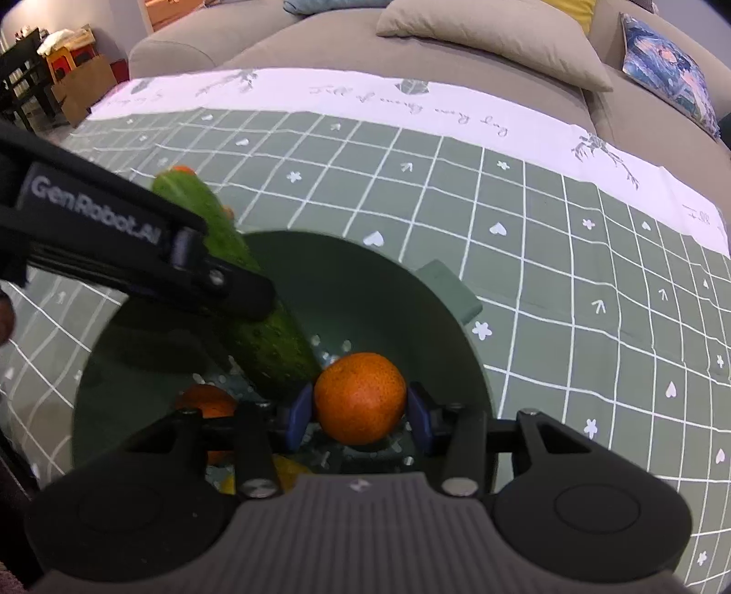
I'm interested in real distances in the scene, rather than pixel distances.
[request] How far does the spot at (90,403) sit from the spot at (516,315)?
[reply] About 27.6 centimetres.
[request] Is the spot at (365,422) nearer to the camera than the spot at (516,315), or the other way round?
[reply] The spot at (365,422) is in front.
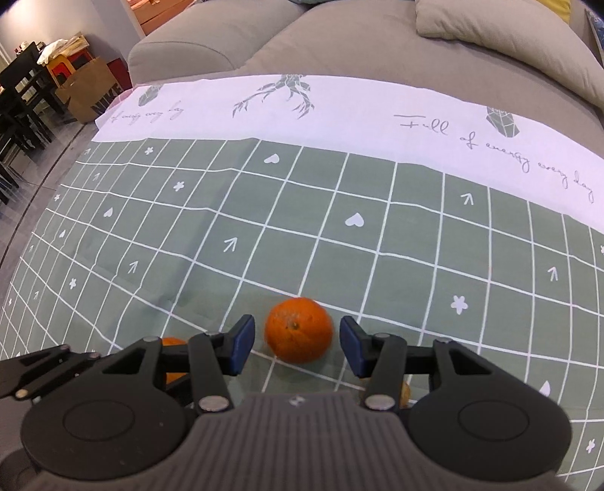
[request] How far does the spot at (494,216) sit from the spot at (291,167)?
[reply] About 19.6 centimetres.
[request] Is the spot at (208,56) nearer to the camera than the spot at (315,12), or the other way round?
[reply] The spot at (208,56) is in front.
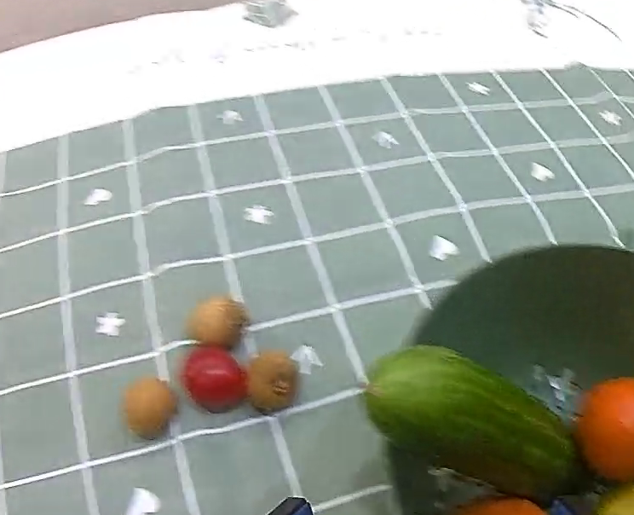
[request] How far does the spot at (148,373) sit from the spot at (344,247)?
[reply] About 12.9 centimetres.
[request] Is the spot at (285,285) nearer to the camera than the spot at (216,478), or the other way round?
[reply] The spot at (216,478) is in front.
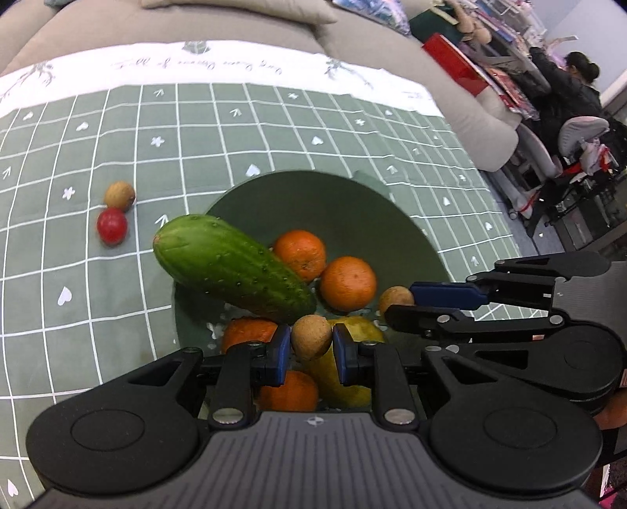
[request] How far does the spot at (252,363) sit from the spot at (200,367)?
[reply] About 2.1 centimetres.
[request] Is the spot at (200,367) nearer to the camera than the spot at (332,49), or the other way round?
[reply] The spot at (200,367) is in front.
